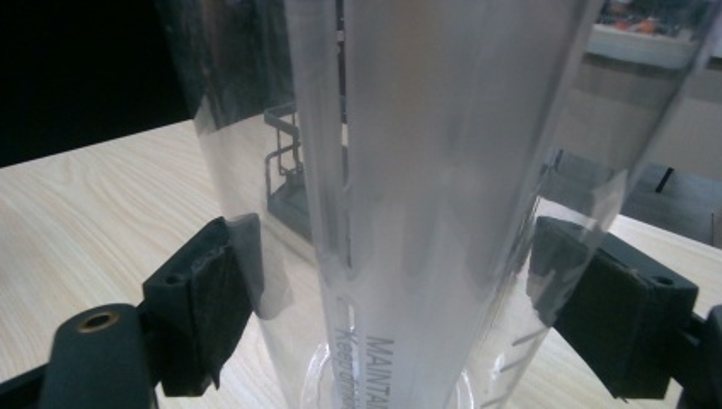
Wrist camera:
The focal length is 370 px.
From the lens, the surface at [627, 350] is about 7 centimetres away.
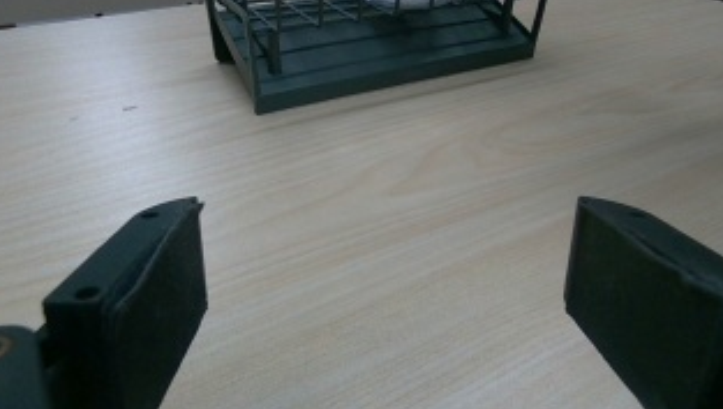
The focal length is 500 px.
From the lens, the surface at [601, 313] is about 9 centimetres away.
